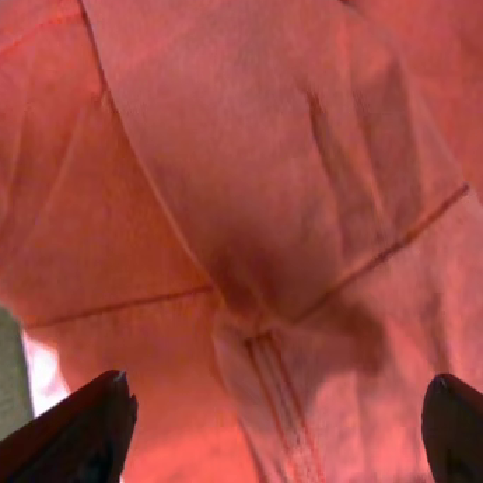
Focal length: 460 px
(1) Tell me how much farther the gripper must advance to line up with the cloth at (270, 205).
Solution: 3.6 cm.
